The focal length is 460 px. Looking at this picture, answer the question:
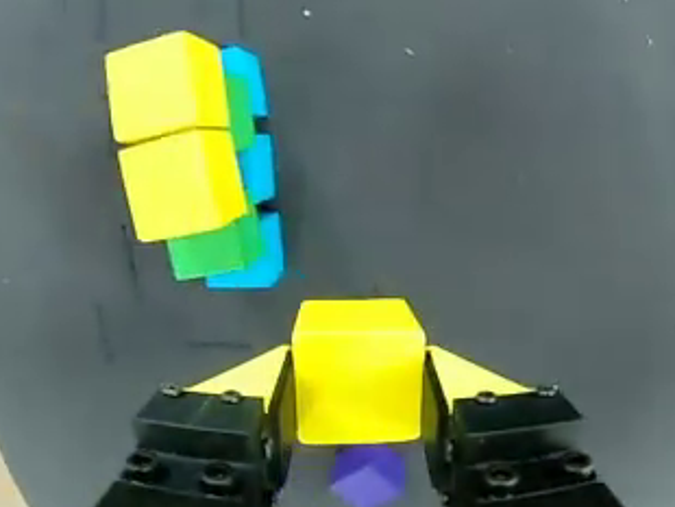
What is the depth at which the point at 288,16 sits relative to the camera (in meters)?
0.20

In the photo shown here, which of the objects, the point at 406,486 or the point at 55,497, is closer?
the point at 406,486

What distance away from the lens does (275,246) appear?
21.6cm

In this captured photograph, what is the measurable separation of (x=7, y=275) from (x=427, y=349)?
29.1cm

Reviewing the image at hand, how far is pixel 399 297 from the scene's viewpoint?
22.7cm

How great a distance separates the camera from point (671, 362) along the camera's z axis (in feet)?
0.72

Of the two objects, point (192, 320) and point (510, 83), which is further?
point (192, 320)

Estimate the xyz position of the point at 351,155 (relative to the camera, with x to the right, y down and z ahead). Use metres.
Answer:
(0.007, -0.046, 0.212)

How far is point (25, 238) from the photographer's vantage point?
249 mm

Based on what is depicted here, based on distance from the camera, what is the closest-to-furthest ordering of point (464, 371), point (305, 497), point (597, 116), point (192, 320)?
point (464, 371) → point (597, 116) → point (192, 320) → point (305, 497)

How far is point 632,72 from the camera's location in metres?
0.18

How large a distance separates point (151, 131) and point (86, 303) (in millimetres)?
171

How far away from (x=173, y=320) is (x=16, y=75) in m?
0.19

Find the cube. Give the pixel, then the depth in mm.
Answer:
(360, 364), 106 mm

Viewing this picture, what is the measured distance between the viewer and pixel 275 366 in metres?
0.10

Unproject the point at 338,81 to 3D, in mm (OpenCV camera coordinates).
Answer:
(0, -80, 205)

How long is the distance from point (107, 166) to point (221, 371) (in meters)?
0.13

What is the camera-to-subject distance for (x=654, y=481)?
243 mm
